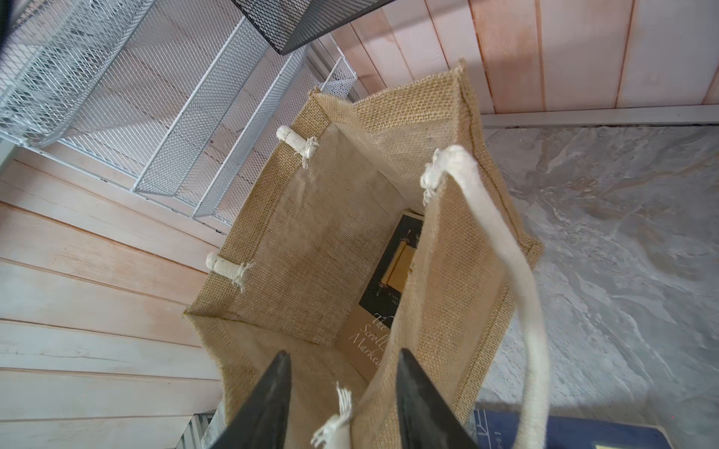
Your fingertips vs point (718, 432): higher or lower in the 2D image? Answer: higher
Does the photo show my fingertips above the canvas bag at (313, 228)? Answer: no
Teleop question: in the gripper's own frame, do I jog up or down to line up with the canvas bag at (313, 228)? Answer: down
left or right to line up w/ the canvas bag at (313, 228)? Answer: left
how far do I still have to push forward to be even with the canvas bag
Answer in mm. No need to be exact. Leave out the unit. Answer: 179
